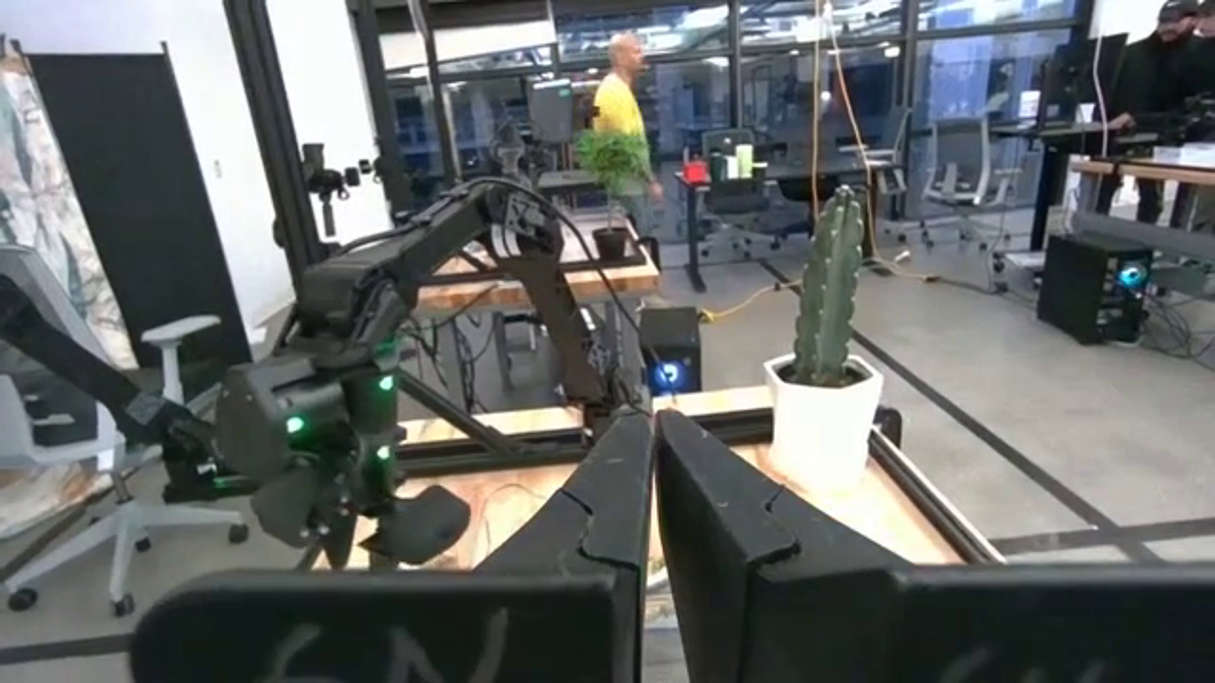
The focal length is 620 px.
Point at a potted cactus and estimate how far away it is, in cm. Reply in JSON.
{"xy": [824, 382], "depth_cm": 77.0}
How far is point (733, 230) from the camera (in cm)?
540.7
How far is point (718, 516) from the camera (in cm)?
7.0
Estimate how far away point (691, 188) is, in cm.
443.0
